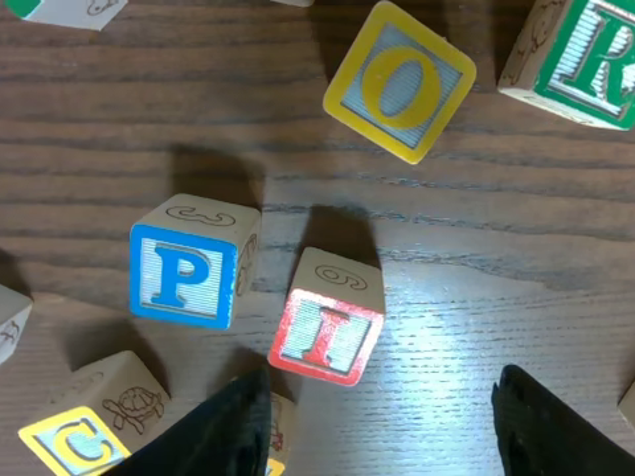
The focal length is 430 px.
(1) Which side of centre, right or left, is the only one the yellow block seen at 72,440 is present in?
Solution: left
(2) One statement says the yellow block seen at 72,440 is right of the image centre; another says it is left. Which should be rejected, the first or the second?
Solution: the first
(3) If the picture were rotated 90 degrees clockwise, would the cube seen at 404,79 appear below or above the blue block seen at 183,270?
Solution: below
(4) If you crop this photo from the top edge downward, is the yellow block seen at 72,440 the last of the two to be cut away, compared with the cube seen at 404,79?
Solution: yes
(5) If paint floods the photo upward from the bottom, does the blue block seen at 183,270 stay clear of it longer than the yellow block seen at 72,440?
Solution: yes
